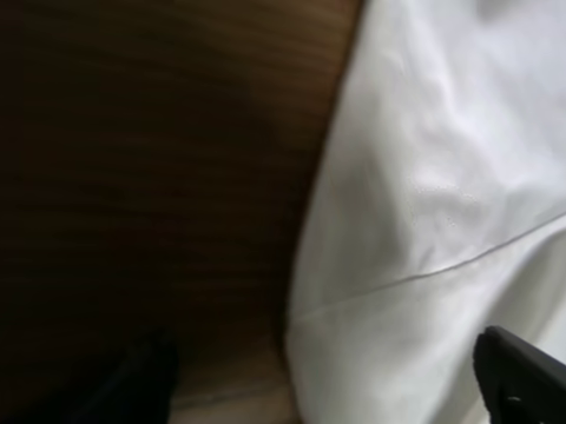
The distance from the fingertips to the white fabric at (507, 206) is 10.8 centimeters.
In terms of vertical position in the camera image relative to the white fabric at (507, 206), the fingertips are further down.
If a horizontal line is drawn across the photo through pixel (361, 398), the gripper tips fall above it.
